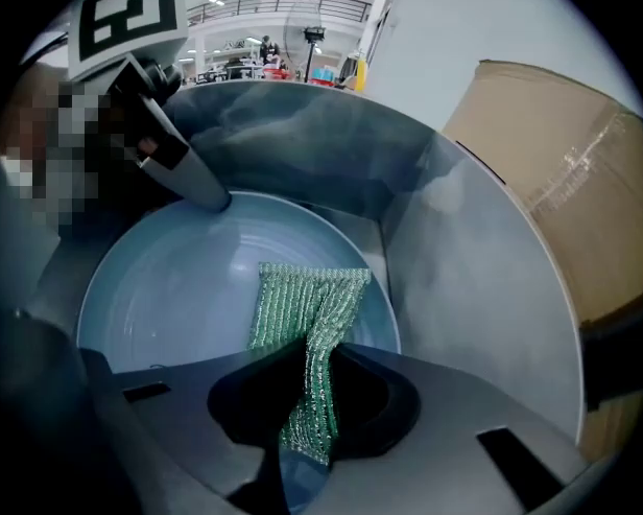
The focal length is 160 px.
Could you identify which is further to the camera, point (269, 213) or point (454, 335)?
point (269, 213)

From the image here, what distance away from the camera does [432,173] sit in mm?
111

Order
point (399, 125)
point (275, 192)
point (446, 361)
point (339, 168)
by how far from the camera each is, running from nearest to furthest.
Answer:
point (446, 361)
point (399, 125)
point (339, 168)
point (275, 192)

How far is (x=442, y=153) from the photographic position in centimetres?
9.9

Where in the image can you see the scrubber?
(303,306)

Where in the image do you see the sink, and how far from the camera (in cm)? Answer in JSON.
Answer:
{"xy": [461, 255], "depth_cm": 7.9}

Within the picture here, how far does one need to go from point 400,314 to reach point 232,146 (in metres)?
0.235

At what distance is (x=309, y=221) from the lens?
0.432ft

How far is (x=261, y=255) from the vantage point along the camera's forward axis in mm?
135

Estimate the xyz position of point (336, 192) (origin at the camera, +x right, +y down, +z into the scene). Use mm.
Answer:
(18, -77, 180)

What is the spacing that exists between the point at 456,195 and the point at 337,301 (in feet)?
0.370

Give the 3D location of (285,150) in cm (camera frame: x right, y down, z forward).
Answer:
(-3.6, -10.7, 14.1)

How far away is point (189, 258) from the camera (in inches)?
4.69

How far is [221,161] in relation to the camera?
0.148 meters

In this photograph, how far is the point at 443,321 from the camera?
0.269ft

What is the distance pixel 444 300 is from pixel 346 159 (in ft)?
0.492

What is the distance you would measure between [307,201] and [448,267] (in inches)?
6.56

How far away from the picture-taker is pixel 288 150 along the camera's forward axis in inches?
5.53

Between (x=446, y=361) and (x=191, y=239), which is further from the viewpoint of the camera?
(x=191, y=239)

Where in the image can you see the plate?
(167, 298)
